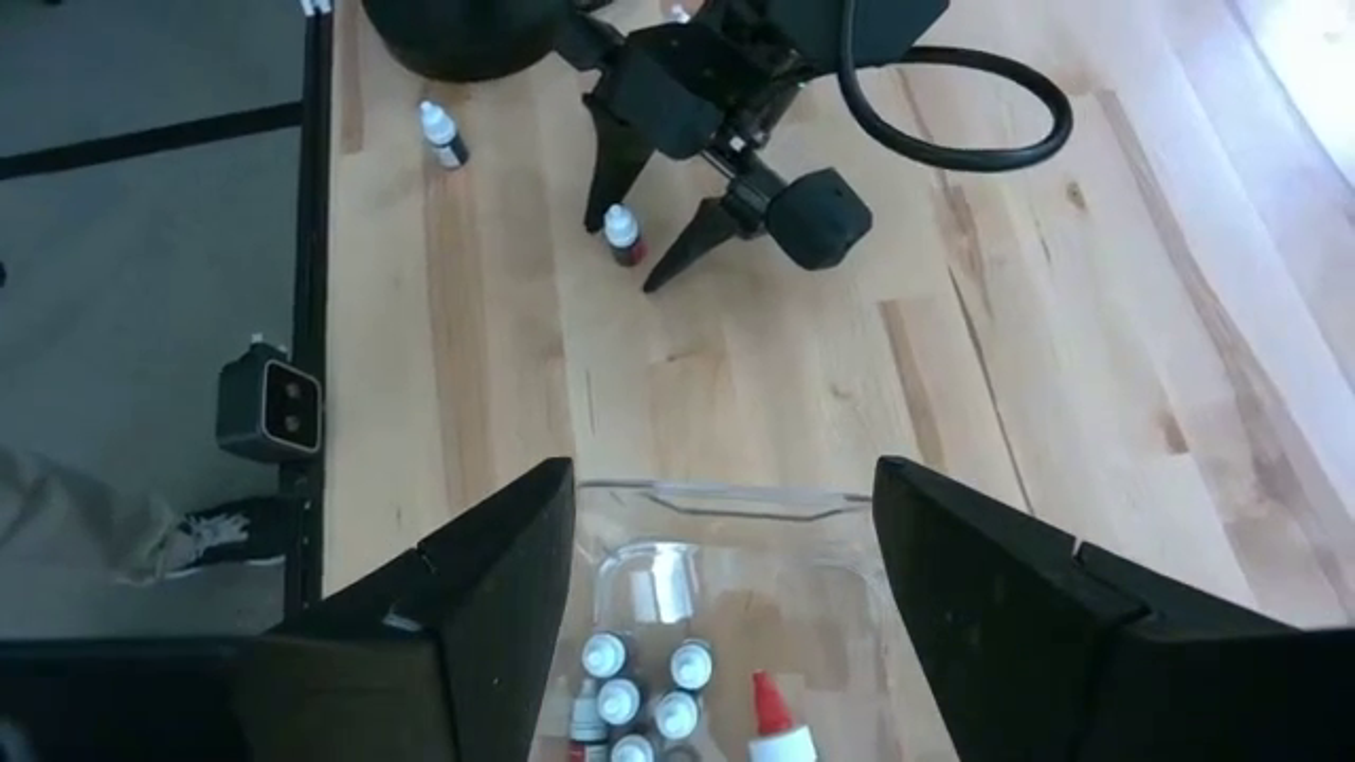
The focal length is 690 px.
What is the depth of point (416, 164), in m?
0.44
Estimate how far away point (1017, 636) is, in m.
0.07
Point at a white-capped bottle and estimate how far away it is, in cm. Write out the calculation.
Pixel: (439, 125)
Edges: (426, 100), (459, 167)
Apparent size = √((459 − 426)² + (167 − 100)²) = 75 px
Real size ≈ 4.4 cm
Depth = focal length × real size / apparent size = 690 × 4.4 / 75 = 40.5 cm
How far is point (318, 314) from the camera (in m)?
0.41
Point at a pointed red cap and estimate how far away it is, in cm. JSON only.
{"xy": [769, 705], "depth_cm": 29.9}
